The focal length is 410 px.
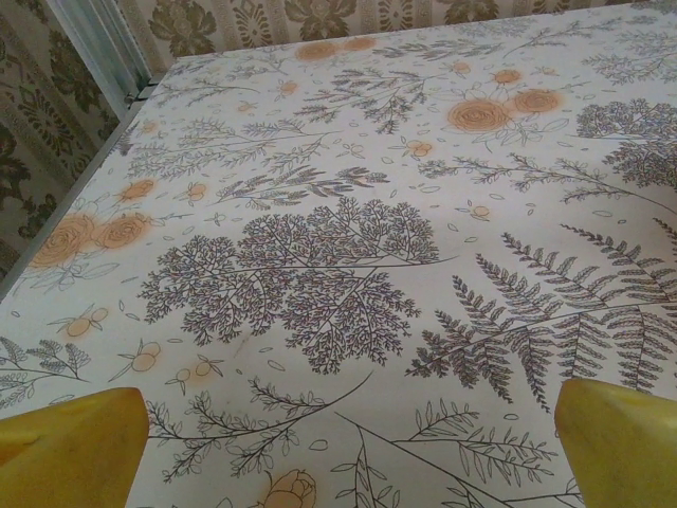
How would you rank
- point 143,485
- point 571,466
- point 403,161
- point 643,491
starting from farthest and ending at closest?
point 403,161, point 143,485, point 571,466, point 643,491

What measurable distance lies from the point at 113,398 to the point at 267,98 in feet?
0.962

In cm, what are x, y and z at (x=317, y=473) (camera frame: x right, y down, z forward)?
(-0.9, 7.8, 14.7)

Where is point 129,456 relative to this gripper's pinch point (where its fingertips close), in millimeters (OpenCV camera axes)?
(-48, 10, -5)

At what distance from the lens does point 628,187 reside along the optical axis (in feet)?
0.703

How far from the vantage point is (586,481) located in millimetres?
84

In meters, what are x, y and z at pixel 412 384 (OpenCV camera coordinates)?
(0.028, 0.052, 0.163)

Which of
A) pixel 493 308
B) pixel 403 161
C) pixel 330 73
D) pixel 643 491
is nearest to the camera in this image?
pixel 643 491

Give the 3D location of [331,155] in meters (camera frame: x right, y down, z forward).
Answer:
(-0.007, -0.065, 0.270)

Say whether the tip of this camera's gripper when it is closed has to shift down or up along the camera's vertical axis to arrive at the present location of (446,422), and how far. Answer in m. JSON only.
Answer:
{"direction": "down", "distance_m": 0.028}

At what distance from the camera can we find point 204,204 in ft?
0.838

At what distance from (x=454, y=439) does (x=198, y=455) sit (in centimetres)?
9.6

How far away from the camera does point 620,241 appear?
19.3 centimetres

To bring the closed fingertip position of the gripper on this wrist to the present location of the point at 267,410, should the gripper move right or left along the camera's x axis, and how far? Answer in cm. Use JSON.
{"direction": "left", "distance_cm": 3.2}

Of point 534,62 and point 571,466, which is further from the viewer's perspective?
point 534,62

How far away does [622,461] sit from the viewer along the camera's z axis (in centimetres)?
7.3

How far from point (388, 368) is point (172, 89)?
33.0cm

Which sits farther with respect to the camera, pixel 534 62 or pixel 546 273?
pixel 534 62

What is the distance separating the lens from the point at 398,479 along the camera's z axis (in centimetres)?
14.2

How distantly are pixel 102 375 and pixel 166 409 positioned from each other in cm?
4.0

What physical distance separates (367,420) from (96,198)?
235 millimetres

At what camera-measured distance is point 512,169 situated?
236mm

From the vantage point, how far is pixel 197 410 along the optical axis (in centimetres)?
16.9

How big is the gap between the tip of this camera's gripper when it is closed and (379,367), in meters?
0.078

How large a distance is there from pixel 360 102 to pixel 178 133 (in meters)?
0.142

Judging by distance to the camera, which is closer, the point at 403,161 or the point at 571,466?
the point at 571,466

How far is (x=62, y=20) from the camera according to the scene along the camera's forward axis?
370 mm
